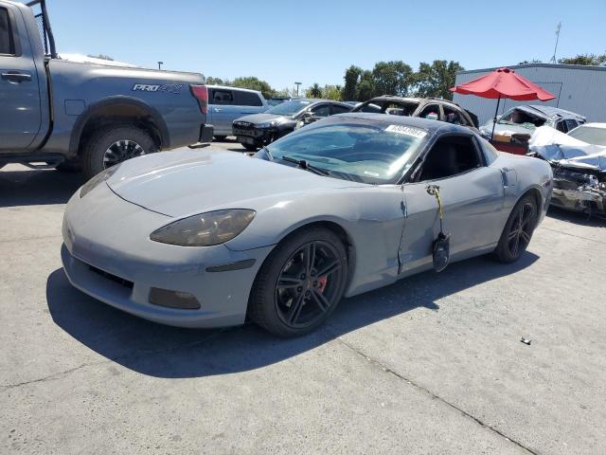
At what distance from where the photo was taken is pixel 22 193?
18.6 feet

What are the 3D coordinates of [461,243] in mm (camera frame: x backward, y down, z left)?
(-3980, 128, -1297)

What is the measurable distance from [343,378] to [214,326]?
742 mm

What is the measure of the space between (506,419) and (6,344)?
2586mm

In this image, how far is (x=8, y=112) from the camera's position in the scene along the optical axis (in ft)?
16.3

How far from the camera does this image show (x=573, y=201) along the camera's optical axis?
25.0ft

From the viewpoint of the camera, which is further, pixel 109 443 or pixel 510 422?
pixel 510 422

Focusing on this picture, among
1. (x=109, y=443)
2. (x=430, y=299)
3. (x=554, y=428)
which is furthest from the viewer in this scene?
(x=430, y=299)

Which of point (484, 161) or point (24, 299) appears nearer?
point (24, 299)

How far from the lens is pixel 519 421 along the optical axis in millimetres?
2445

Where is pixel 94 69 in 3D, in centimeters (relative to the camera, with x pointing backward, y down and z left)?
(-550, -178, 236)

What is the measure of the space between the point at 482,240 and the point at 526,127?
9.20 meters

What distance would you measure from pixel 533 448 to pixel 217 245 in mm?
1796

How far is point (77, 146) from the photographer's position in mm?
5508

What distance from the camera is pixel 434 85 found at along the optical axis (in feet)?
246

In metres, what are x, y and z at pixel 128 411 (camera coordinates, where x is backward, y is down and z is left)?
(-2.14, 0.81, 0.77)

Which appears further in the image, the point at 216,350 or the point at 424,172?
the point at 424,172

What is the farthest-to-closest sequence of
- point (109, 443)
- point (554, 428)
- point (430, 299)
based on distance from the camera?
point (430, 299), point (554, 428), point (109, 443)

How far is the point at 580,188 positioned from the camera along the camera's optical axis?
24.7 feet

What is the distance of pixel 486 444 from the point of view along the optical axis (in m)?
2.25

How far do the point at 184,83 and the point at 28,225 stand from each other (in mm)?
2689

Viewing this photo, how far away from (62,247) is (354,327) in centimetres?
191

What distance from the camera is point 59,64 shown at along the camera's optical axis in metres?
5.26
